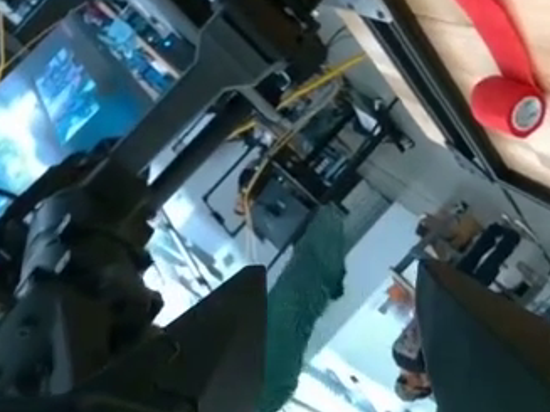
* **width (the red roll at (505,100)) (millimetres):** 45
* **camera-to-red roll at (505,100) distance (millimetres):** 475
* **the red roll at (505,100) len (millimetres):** 66
